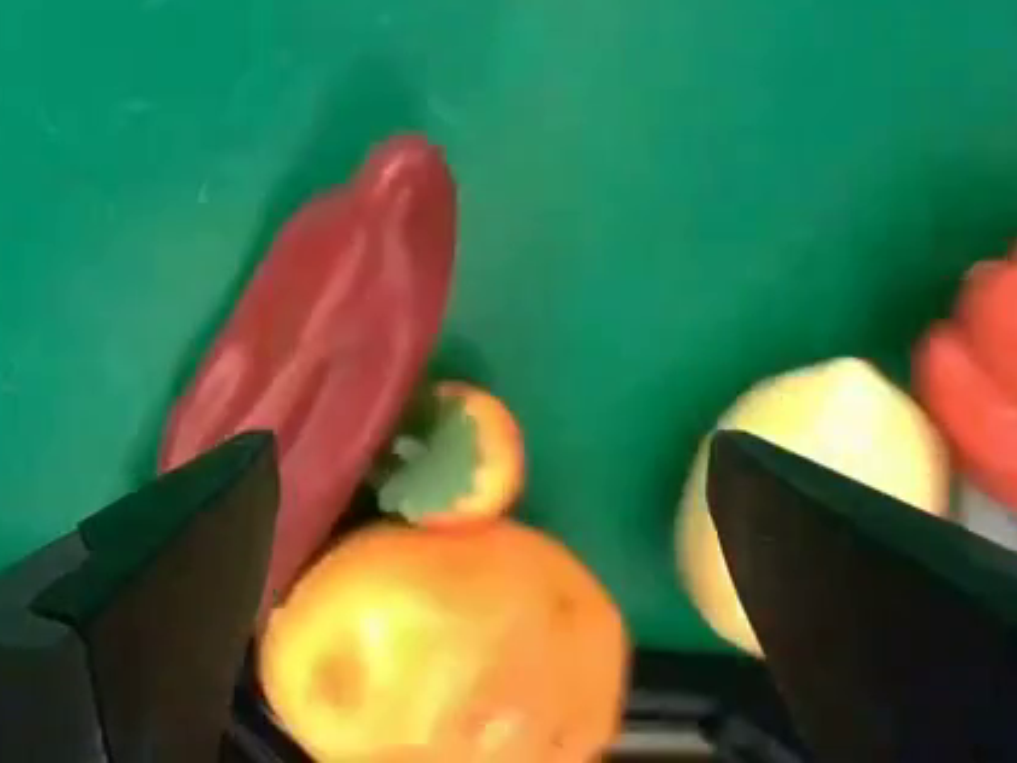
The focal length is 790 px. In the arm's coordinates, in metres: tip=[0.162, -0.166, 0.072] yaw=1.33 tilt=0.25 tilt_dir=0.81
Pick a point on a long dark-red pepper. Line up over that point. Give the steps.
Long dark-red pepper: pixel (320, 341)
Going straight down, the gripper lands at: (432, 326)
Gap right in the image ≈ -0.021 m
Gap up in the image ≈ -0.001 m
Image right, in the arm's axes = (cos(yaw), sin(yaw)) = (cos(1.33), sin(1.33)) = (0.238, 0.971)
Image up, in the arm's axes = (-sin(yaw), cos(yaw)) = (-0.971, 0.238)
Move = gap right × image right + gap up × image up = -0.021 × (0.238, 0.971) + (-0.001) × (-0.971, 0.238) = (-0.004, -0.021) m
Goal = tip + move = (0.162, -0.166) + (-0.004, -0.021) = (0.158, -0.187) m
Distance to move = √((-0.004)² + (-0.021)²) = 0.021 m
Lined up already (within 0.02 m)? 0.021 ≥ 0.02, so no
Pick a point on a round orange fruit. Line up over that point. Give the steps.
Round orange fruit: pixel (440, 648)
Going straight down, the gripper lands at: (432, 326)
Gap right in the image ≈ -0.003 m
Gap up in the image ≈ -0.062 m
Image right, in the arm's axes = (cos(yaw), sin(yaw)) = (cos(1.33), sin(1.33)) = (0.238, 0.971)
Image up, in the arm's axes = (-sin(yaw), cos(yaw)) = (-0.971, 0.238)
Move = gap right × image right + gap up × image up = -0.003 × (0.238, 0.971) + (-0.062) × (-0.971, 0.238) = (0.059, -0.018) m
Goal = tip + move = (0.162, -0.166) + (0.059, -0.018) = (0.221, -0.184) m
Distance to move = √(0.059² + (-0.018)²) = 0.062 m
Lined up already (within 0.02 m)? 0.062 ≥ 0.02, so no
